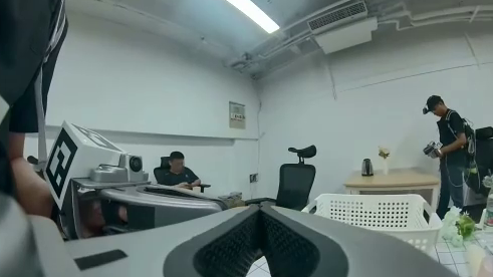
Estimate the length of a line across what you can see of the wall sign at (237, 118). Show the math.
Real span ≈ 57.6 cm
Endpoints: (237, 103), (237, 128)
Span in the image = 128 - 103 = 25 px
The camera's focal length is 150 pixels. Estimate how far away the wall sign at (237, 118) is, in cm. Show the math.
Distance from the camera = focal length * real span / span in the image = 150 * 57.6 / 25 = 345.6 cm
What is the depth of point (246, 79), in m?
3.690
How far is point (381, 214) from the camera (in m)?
0.409
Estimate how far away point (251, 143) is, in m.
3.605
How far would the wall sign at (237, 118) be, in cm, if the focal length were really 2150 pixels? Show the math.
Distance from the camera = focal length * real span / span in the image = 2150 * 57.6 / 25 = 4953.6 cm
